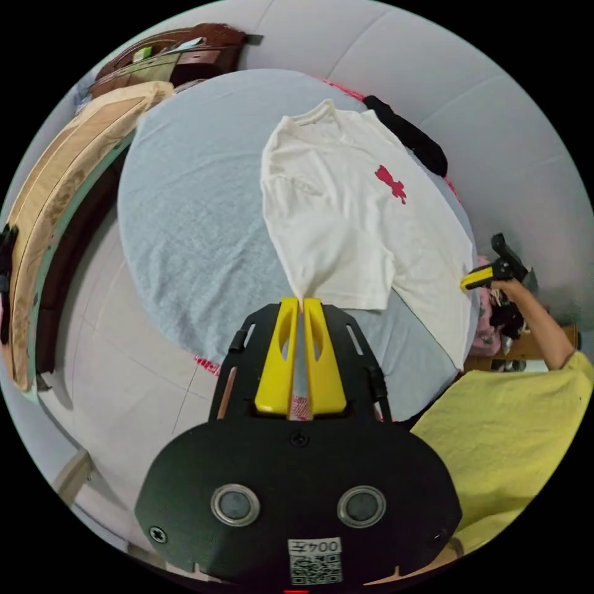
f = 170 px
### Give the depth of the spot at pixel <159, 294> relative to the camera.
I'd say 185 mm.

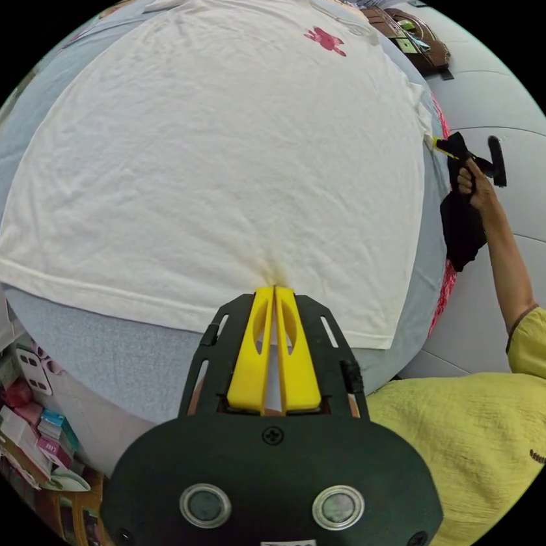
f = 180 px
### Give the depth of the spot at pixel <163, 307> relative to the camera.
I'd say 150 mm.

